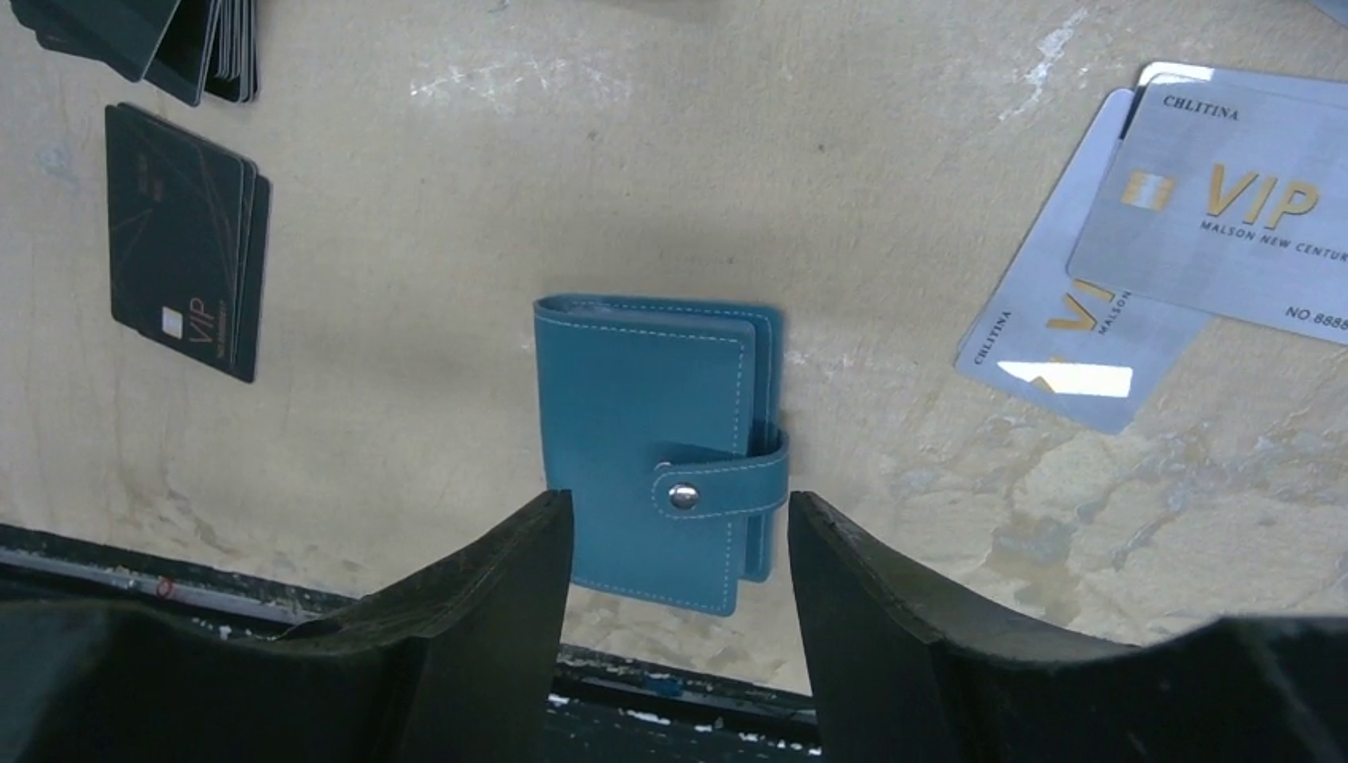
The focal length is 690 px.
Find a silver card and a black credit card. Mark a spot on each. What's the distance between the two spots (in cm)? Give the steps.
Silver card: pixel (1215, 234), depth ~ 18.2 cm
Black credit card: pixel (189, 189), depth ~ 24.2 cm
Gap across the image ~ 31.8 cm
Depth gap = 24.2 - 18.2 = 6.0 cm
Total distance = sqrt(gap across the image**2 + depth gap**2) = sqrt(31.8**2 + 6.0**2) = 32.4 cm
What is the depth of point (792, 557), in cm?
13.4
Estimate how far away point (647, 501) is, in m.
0.229
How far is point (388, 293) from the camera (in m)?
0.244
